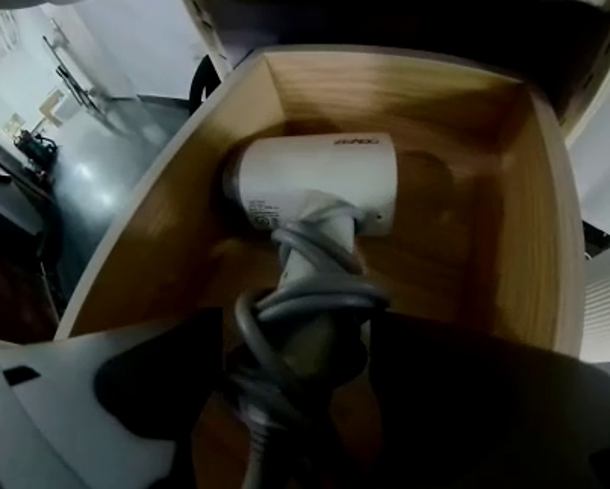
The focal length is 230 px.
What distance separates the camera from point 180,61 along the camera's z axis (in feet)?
2.92

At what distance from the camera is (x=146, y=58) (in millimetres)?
980

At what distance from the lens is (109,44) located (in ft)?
3.20

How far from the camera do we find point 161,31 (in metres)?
0.72

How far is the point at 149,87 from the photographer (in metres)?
1.30

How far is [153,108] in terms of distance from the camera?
148.6 cm

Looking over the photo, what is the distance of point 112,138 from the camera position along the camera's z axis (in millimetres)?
1506
